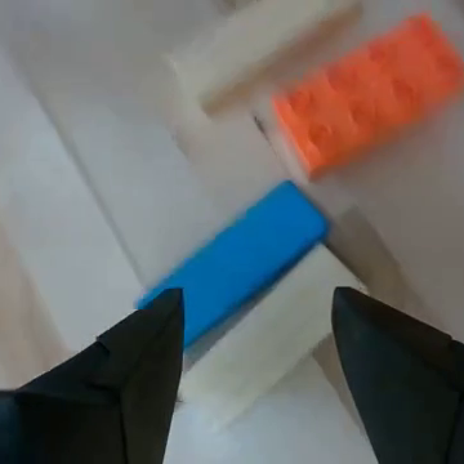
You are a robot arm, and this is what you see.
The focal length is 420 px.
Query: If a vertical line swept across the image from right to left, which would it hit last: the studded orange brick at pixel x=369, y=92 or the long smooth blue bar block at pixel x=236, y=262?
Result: the long smooth blue bar block
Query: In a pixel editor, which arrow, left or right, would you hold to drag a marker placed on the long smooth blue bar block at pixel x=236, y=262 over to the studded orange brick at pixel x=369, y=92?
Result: right
